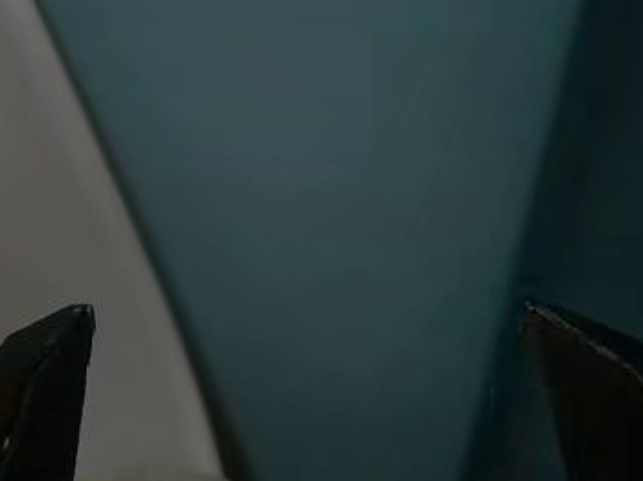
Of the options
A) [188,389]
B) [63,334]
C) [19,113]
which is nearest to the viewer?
[63,334]

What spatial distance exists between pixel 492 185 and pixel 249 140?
0.154 meters

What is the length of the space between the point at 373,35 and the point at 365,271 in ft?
0.553

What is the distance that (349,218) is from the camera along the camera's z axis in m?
0.496

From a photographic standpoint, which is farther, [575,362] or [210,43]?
[210,43]

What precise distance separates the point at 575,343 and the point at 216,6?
1.176ft

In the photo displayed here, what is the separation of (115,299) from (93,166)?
3.18 inches

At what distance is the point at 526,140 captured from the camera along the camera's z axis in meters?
0.457

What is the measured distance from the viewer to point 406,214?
0.492 m

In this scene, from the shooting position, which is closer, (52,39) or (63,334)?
(63,334)

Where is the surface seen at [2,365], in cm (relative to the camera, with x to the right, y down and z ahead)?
(-3.8, 1.5, 8.7)

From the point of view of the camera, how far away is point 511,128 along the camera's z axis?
0.452 m

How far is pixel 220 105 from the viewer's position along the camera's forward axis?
45.1 centimetres

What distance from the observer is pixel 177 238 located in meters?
0.510

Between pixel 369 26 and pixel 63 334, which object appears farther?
pixel 369 26

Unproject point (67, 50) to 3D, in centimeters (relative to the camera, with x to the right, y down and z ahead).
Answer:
(-15.2, -11.4, 43.4)

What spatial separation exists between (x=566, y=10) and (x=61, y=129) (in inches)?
11.04

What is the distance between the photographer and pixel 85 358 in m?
0.106

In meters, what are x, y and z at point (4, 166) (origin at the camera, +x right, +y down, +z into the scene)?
(-0.178, -0.041, 0.404)

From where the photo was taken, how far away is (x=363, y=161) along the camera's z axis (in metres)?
0.470

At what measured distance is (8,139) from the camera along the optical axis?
0.400 meters

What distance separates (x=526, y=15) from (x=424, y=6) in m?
0.054

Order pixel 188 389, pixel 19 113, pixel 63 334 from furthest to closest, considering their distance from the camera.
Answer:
pixel 188 389 → pixel 19 113 → pixel 63 334
